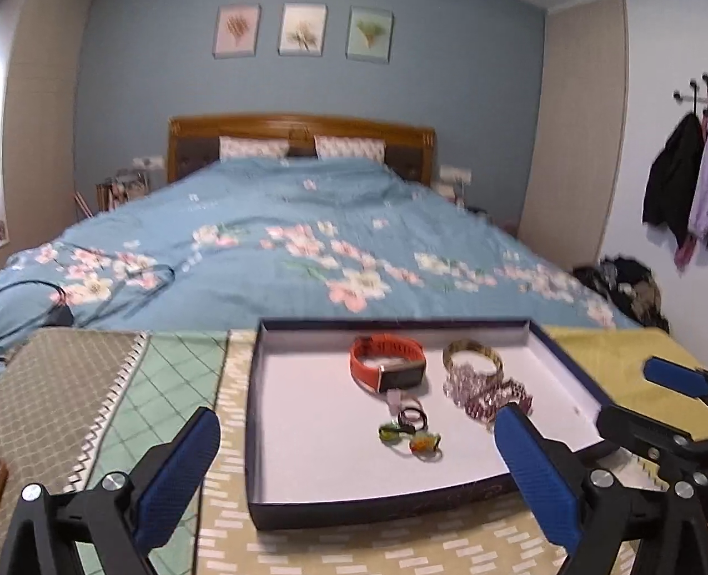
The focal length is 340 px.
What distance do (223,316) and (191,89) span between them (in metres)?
2.219

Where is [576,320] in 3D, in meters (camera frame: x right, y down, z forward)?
(0.492, 0.065, 0.638)

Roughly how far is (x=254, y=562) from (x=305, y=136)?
2.246 m

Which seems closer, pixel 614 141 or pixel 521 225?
pixel 614 141

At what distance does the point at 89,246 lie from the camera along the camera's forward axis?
792 millimetres

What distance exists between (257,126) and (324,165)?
1.932ft

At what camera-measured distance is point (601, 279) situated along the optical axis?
4.662 ft

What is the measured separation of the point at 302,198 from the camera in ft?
4.270

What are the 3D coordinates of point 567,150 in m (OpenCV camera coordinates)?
(1.485, -0.992, 1.917)

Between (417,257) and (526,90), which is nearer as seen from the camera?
(417,257)

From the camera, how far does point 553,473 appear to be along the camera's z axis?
6.6cm

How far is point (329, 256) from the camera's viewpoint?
709 mm

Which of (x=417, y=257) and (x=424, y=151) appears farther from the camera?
(x=424, y=151)

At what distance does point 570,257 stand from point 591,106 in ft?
3.524

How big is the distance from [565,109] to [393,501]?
2689 millimetres

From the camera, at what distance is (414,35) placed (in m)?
1.901

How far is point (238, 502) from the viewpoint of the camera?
0.164 meters

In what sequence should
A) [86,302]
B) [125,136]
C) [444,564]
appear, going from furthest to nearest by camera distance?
[125,136]
[86,302]
[444,564]

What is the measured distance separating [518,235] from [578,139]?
0.995 metres

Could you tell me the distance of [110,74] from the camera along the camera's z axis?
1.686 metres

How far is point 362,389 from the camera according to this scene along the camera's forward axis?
27.3cm

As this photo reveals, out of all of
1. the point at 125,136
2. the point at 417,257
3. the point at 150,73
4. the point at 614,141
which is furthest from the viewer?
the point at 125,136

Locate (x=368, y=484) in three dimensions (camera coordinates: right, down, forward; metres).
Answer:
(0.009, 0.123, 0.189)
